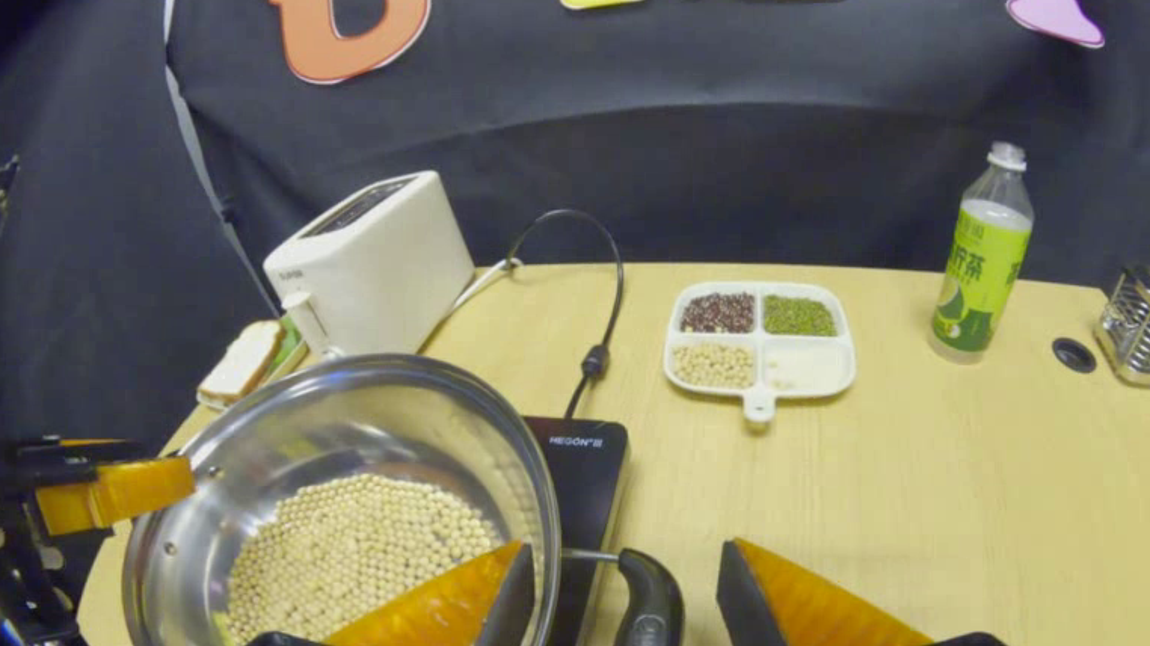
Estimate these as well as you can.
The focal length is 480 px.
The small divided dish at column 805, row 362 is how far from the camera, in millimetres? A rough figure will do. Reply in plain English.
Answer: I'd estimate 381 millimeters.
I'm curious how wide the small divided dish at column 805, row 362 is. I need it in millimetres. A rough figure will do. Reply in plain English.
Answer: Approximately 165 millimeters.
